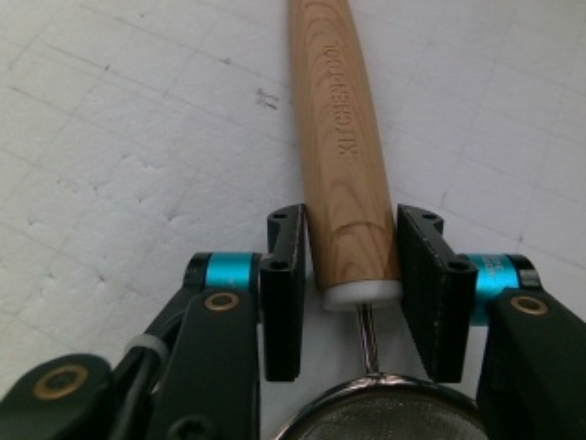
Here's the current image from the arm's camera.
Range to the handle located at (345, 138)? No need to be exact. Use a full sentence.
Answer:
The handle located at (345, 138) is at a depth of 10 cm.
Range to the spot at (242, 72)? No need to be exact. Use a full sentence.
Answer:
The spot at (242, 72) is at a depth of 14 cm.
Range to the spot at (394, 169)? No need to be exact. Use a full sentence.
Answer:
The spot at (394, 169) is at a depth of 12 cm.
Range to the spot at (416, 39)? No need to be exact. Use a full sentence.
Answer:
The spot at (416, 39) is at a depth of 14 cm.
Range to the spot at (165, 301)? No need to be exact. Use a full sentence.
Answer:
The spot at (165, 301) is at a depth of 11 cm.
Range to the spot at (499, 417)? No need to be exact. Use a full sentence.
Answer:
The spot at (499, 417) is at a depth of 6 cm.
